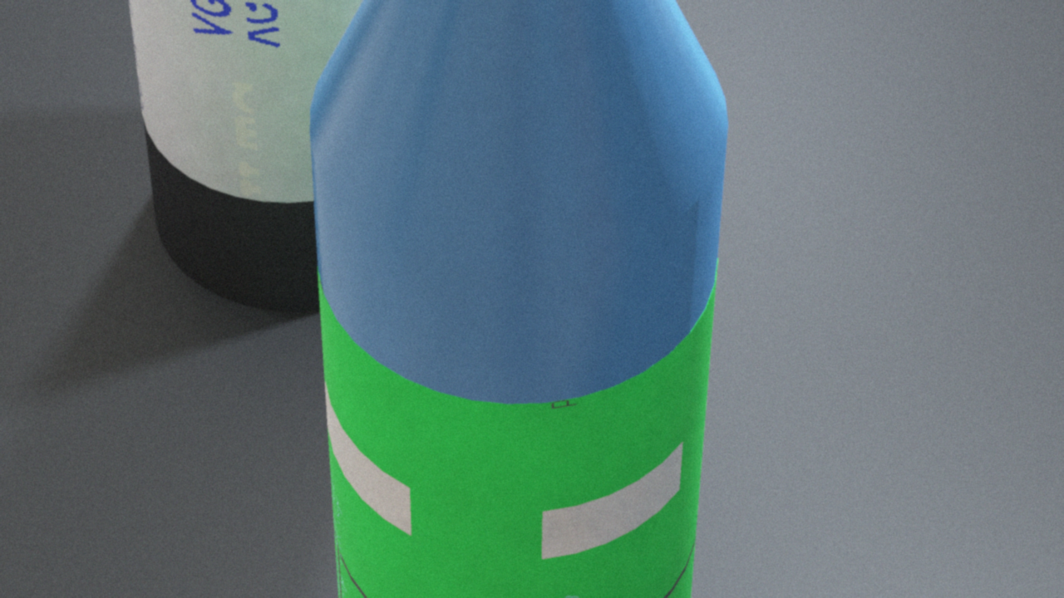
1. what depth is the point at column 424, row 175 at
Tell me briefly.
52.5 cm from the camera.
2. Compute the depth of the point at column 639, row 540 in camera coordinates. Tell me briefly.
It's 59.9 cm away.
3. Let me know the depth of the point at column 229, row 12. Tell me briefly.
Close to 69.7 cm.
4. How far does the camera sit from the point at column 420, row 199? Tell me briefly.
Around 52.7 cm.
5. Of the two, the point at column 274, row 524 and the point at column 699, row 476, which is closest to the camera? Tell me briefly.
the point at column 699, row 476
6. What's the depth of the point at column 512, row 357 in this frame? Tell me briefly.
I'd estimate 54.5 cm.
